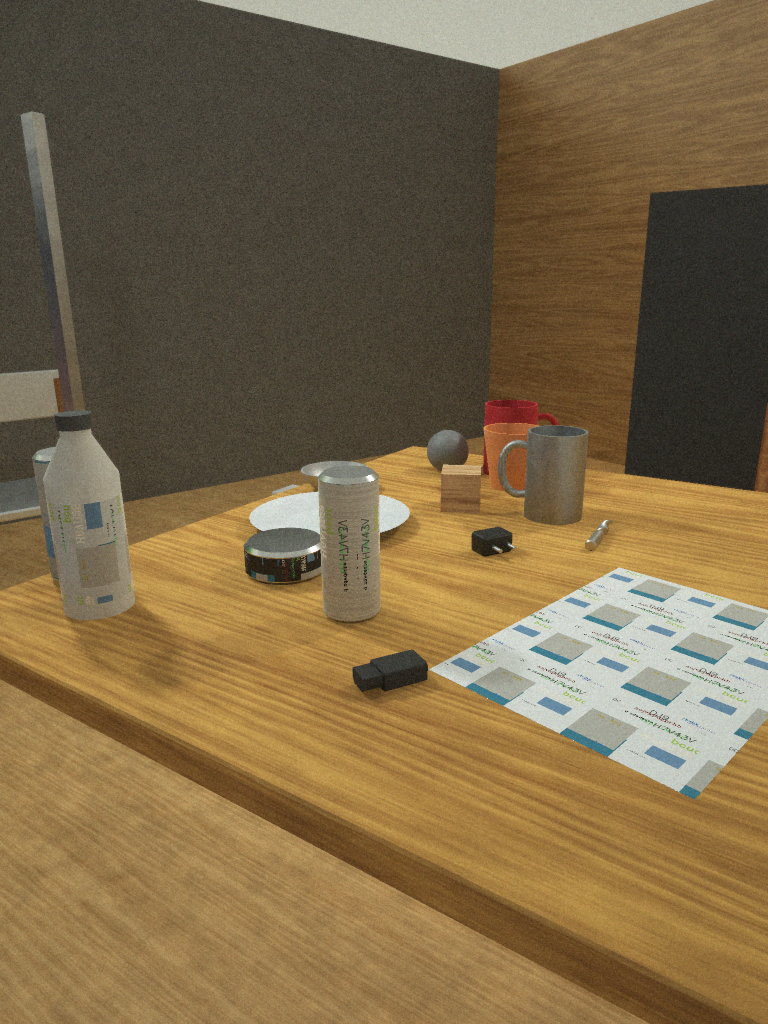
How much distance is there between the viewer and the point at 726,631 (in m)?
0.619

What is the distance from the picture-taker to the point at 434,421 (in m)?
5.219

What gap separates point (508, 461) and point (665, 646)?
1.522 ft

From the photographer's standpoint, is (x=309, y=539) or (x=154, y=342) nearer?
(x=309, y=539)

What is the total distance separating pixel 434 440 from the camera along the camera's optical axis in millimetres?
1124

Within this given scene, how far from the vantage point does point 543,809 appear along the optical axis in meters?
0.413

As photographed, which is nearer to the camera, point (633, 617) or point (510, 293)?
point (633, 617)

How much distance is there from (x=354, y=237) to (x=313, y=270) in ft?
1.193

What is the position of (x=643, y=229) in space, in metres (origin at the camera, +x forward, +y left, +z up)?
(4.223, -1.525, 1.660)

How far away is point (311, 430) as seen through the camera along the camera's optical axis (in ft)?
15.099

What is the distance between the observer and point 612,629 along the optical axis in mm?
625

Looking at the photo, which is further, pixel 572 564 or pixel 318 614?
pixel 572 564

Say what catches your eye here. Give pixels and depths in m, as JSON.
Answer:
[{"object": "plug", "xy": [492, 541], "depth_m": 0.790}, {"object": "ball", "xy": [447, 449], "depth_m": 1.110}]

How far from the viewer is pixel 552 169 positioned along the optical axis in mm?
4645

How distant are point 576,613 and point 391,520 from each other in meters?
0.292

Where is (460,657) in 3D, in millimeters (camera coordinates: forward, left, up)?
(581, -62, -118)

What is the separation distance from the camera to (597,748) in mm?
466

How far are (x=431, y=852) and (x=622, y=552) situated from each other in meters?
0.502
